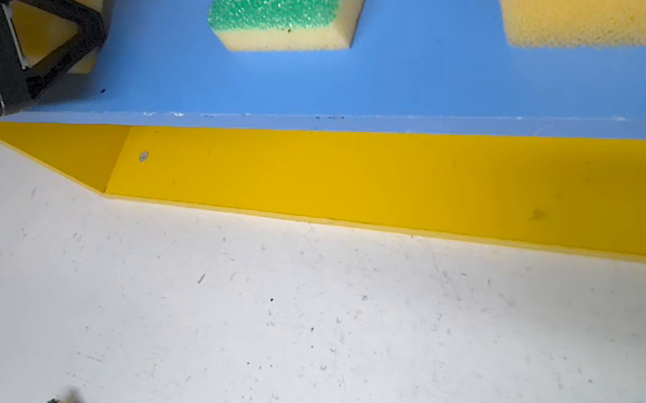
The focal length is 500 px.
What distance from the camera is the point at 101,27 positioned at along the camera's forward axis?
0.303 meters

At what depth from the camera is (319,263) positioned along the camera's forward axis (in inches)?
13.92

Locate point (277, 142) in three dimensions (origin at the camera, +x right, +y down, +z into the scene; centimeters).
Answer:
(-3.3, -4.3, 39.7)

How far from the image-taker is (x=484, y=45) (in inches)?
7.35

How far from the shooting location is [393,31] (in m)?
0.210

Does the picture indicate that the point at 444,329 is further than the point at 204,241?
No

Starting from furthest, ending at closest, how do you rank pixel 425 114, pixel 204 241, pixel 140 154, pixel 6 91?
pixel 140 154, pixel 204 241, pixel 6 91, pixel 425 114

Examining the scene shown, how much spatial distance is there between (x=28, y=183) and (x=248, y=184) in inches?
11.27

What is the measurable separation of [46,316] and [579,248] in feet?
1.403

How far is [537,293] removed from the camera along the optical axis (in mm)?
280

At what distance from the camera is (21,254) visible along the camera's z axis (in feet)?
1.662

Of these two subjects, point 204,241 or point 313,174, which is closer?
point 313,174

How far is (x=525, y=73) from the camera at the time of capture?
175mm

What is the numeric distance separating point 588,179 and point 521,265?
60 mm

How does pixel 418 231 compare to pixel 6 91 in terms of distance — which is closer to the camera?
pixel 6 91

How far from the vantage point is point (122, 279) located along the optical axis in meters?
0.435

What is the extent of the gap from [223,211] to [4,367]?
23.2 cm

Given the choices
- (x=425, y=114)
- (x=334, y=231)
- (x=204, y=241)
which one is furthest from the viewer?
(x=204, y=241)

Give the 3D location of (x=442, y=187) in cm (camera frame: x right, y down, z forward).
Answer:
(7.9, -0.9, 31.9)

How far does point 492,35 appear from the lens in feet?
0.612

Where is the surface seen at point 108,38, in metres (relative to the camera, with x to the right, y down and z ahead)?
(-0.124, -0.090, 0.306)

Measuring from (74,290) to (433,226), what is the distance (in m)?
0.319

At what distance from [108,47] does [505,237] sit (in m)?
0.254
